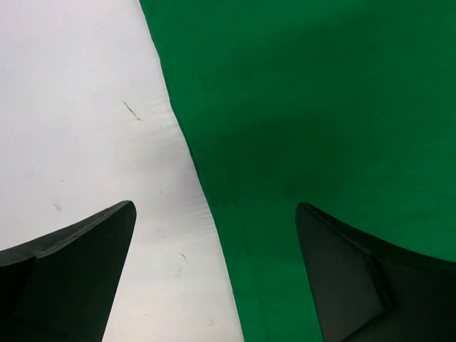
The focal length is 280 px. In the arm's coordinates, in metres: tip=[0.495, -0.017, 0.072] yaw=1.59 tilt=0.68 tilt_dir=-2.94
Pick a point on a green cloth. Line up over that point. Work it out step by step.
Green cloth: pixel (318, 102)
Going straight down, the gripper lands at: (227, 186)
Gap right in the image ~ 0.056 m
Gap up in the image ~ 0.056 m
Image right, in the arm's axes = (cos(yaw), sin(yaw)) = (cos(1.59), sin(1.59)) = (-0.019, 1.000)
Image up, in the arm's axes = (-sin(yaw), cos(yaw)) = (-1.000, -0.019)
Move = gap right * image right + gap up * image up = 0.056 * (-0.019, 1.000) + 0.056 * (-1.000, -0.019) = (-0.057, 0.055) m
Goal = tip + move = (0.495, -0.017) + (-0.057, 0.055) = (0.438, 0.038) m
Distance to move = sqrt((-0.057)**2 + 0.055**2) = 0.079 m
Lined up before moving (within 0.02 m)? 0.079 >= 0.02, so no
